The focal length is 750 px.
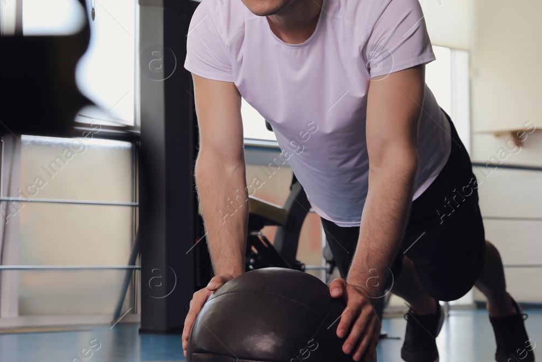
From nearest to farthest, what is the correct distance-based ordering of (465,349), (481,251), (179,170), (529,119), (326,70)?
1. (326,70)
2. (481,251)
3. (465,349)
4. (179,170)
5. (529,119)

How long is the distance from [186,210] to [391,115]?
2.40 metres

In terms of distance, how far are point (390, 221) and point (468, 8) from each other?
5291 mm

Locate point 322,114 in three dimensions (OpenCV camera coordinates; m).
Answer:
(0.10, -0.13, 1.48)

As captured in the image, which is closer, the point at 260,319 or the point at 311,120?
the point at 260,319

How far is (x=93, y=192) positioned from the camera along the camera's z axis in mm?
3910

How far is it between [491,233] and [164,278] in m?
3.26

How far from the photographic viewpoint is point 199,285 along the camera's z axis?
11.9ft

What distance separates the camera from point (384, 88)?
1.35m

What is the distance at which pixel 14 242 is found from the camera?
3.70 m

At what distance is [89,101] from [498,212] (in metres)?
5.79

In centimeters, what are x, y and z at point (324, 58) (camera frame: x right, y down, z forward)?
(10, -23, 142)

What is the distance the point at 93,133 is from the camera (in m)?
0.39

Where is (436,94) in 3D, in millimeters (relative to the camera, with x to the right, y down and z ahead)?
(1305, -678, 5937)

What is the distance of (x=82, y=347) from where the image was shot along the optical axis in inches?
112

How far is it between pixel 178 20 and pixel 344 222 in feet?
6.71

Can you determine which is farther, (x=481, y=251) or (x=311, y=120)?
(x=481, y=251)

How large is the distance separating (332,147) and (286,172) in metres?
3.29

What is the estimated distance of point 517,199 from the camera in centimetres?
576

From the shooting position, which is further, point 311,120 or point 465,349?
point 465,349

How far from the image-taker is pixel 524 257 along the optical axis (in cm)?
574

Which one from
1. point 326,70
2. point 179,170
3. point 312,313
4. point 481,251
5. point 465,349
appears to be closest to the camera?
point 312,313

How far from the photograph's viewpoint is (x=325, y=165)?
5.46 feet
